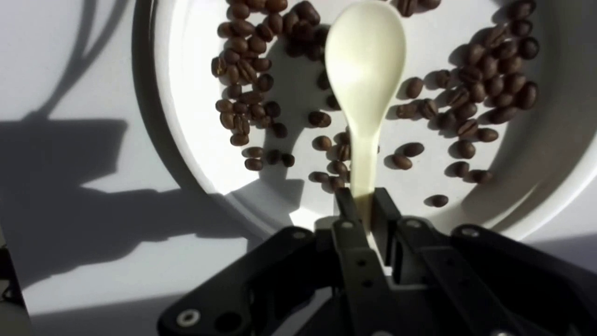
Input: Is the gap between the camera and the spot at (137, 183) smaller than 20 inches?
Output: yes
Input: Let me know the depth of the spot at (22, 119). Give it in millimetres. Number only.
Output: 241
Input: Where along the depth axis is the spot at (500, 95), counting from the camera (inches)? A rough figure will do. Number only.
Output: 6
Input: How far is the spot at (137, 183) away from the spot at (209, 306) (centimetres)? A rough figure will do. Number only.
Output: 19
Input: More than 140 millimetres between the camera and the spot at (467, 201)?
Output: yes
